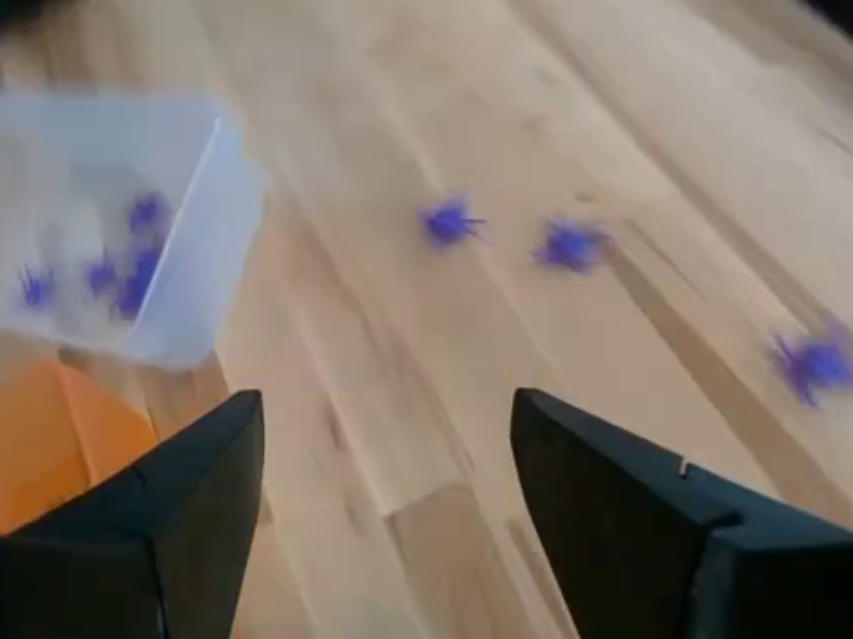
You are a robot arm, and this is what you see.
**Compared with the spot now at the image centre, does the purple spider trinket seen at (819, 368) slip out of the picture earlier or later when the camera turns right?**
later

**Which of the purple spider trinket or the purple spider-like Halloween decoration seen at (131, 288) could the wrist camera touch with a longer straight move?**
the purple spider-like Halloween decoration

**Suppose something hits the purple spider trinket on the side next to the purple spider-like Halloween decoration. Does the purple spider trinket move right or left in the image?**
right

